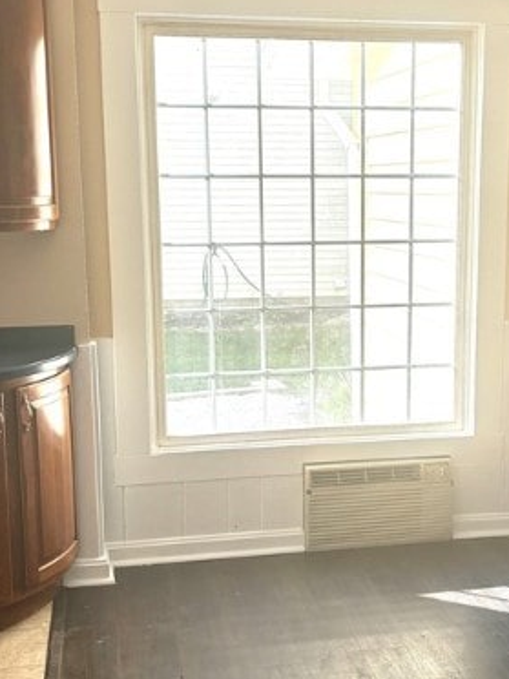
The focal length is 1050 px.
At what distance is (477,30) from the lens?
432cm

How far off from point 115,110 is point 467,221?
153 centimetres

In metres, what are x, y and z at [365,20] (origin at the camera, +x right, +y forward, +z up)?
(0.46, 4.26, 1.29)

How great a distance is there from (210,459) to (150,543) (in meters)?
0.43

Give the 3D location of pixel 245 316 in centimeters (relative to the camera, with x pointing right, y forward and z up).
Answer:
(-3, 445, 10)

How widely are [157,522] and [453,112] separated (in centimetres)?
213

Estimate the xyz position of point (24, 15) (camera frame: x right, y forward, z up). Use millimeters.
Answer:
(-796, 3790, 1132)

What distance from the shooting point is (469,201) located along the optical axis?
4.44m

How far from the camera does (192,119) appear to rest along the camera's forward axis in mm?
4302

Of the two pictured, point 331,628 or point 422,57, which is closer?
point 331,628

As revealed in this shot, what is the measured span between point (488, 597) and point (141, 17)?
8.56 ft

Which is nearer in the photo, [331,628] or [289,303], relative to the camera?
[331,628]

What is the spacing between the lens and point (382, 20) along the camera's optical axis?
4.26m

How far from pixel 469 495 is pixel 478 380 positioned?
0.52 metres

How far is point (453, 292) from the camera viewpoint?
178 inches

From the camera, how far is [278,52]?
14.2 ft

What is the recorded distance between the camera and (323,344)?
4.52 m

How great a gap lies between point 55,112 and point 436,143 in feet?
5.15

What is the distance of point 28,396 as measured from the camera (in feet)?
12.2

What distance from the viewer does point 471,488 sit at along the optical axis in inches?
180
